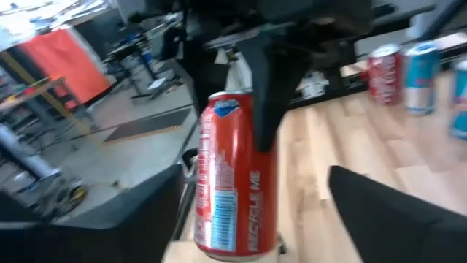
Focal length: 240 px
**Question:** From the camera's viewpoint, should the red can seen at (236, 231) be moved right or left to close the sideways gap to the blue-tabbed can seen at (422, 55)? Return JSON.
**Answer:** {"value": "right"}

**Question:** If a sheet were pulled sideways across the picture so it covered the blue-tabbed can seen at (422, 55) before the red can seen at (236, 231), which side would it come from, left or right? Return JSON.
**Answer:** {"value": "right"}

